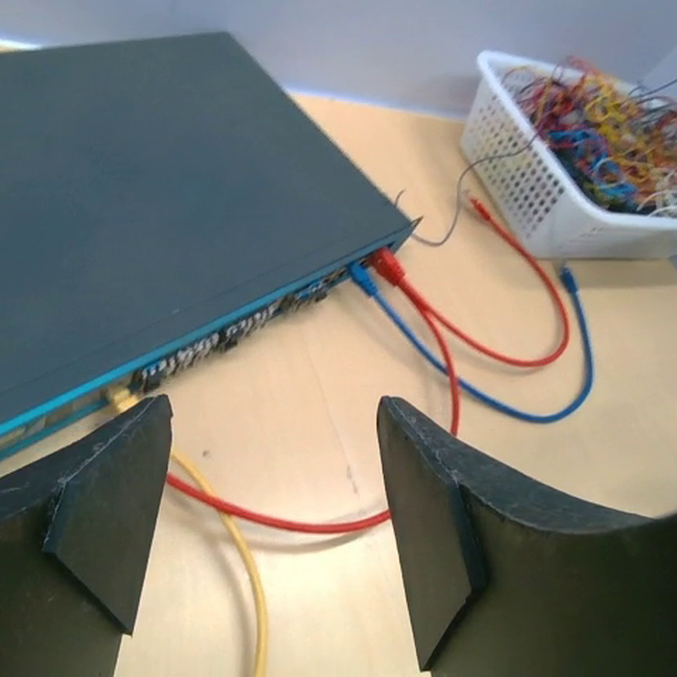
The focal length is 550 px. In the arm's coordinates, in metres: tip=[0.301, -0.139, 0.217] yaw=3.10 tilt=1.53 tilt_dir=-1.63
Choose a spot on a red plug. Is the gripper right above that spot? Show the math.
Red plug: pixel (384, 261)
Going straight down, the gripper lands at: (156, 586)
Offset right in the picture ≈ 0.154 m
Offset up in the picture ≈ 0.273 m
Picture right, in the arm's axes = (cos(yaw), sin(yaw)) = (cos(3.10), sin(3.10)) = (-0.999, 0.042)
Picture up, in the arm's axes = (-sin(yaw), cos(yaw)) = (-0.042, -0.999)
Move = offset right · picture right + offset up · picture up = 0.154 · (-0.999, 0.042) + 0.273 · (-0.042, -0.999) = (-0.165, -0.266) m
New position = tip + move = (0.301, -0.139) + (-0.165, -0.266) = (0.136, -0.405) m
Distance to move = √((-0.165)² + (-0.266)²) = 0.313 m
Lined up (within 0.02 m)? 0.313 ≥ 0.02, so no
